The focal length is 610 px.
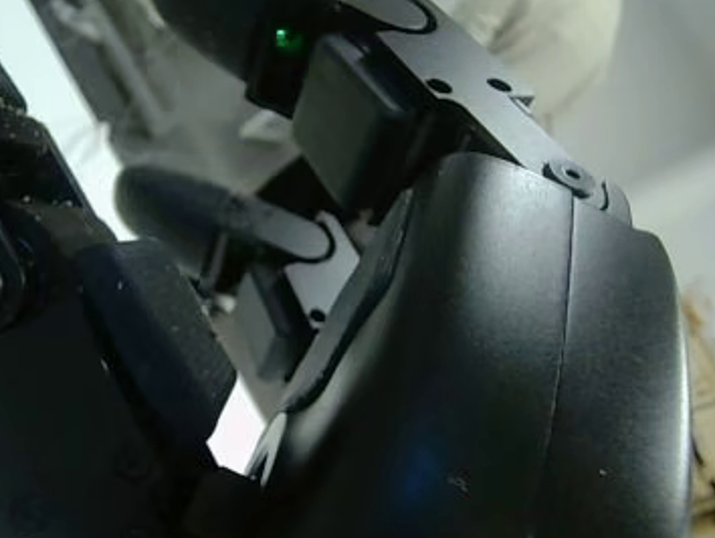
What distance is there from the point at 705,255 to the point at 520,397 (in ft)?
12.36

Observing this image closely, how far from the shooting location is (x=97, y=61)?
270.7 centimetres

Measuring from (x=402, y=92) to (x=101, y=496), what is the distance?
2.91 inches

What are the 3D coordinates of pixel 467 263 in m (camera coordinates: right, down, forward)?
(0.012, 0.000, 0.069)

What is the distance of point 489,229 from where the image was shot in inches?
2.88

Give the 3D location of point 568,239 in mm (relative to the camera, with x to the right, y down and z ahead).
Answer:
(25, -3, 78)

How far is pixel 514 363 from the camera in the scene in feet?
0.21

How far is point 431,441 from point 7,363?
0.05 m

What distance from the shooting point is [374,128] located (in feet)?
0.32

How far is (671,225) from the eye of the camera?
3.53 m

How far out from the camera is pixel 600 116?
12.962ft

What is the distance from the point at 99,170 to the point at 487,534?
519 mm

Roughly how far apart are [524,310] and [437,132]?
0.04 m

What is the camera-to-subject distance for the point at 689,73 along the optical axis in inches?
152.48

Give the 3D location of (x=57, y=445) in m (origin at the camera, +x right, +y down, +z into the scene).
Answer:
(-0.034, 0.020, 0.064)

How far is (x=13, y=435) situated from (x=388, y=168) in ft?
0.22

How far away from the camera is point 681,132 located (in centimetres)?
389.7

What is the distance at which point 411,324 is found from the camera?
0.06 m
